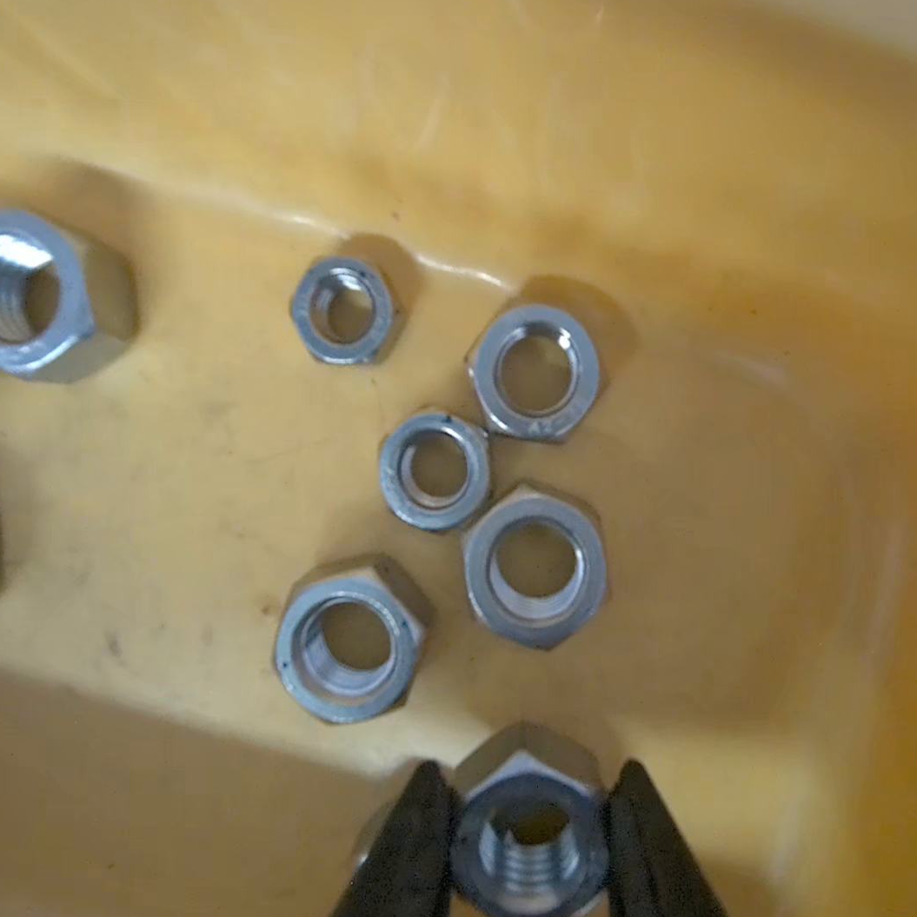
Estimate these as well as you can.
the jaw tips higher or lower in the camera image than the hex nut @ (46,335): lower
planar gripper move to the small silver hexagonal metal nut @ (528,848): right by 0.0 centimeters, then down by 0.3 centimeters
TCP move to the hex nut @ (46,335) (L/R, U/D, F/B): left by 7.7 centimeters, then up by 6.4 centimeters, then forward by 3.0 centimeters
